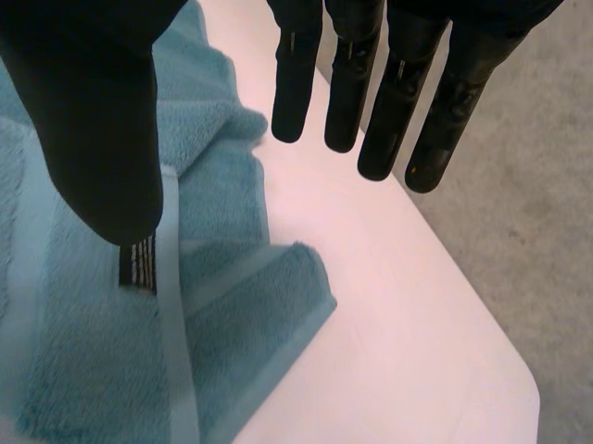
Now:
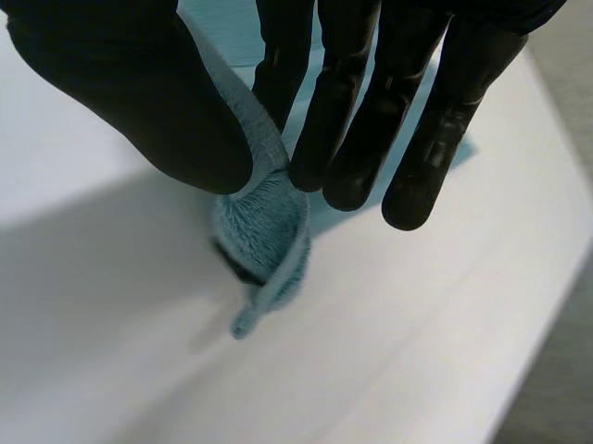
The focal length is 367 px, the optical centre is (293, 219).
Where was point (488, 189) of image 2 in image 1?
[416, 394]
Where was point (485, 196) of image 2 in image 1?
[414, 406]
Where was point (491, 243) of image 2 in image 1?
out of view
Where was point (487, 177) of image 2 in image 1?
[413, 378]
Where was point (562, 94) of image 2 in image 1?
[468, 263]
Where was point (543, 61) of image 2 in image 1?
[445, 233]
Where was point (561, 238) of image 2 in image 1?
[505, 428]
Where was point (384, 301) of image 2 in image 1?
out of view
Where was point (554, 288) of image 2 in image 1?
out of view
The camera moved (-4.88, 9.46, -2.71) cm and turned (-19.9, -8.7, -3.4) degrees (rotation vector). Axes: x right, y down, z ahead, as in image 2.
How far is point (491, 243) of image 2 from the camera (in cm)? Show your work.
In image 1: out of view, so can't triangulate
Estimated depth: about 40.8 cm
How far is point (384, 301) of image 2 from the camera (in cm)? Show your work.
In image 1: out of view, so can't triangulate
Estimated depth: about 30.0 cm
